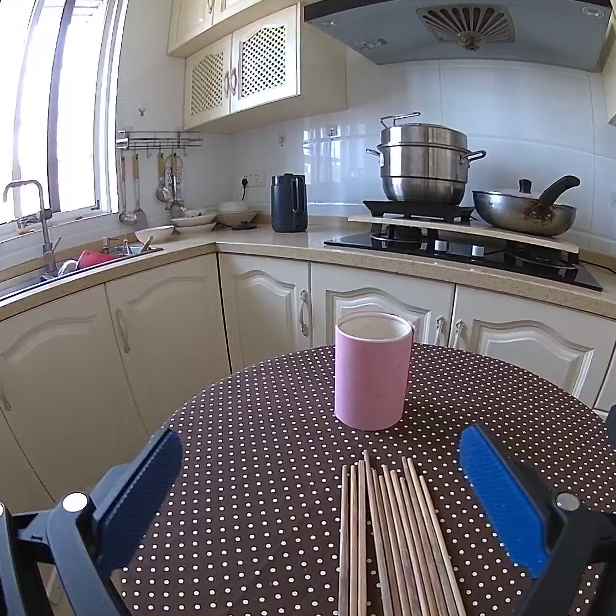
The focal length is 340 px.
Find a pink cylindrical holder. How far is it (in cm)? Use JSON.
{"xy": [373, 375], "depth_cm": 36.9}
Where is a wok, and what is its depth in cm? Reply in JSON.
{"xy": [525, 209], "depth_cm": 71.0}
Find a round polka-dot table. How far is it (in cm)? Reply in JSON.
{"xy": [261, 487], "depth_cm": 29.4}
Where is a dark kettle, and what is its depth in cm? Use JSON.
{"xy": [288, 203], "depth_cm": 124.9}
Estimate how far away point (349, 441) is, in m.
0.355
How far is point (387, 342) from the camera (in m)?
0.354
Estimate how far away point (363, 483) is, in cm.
29.5
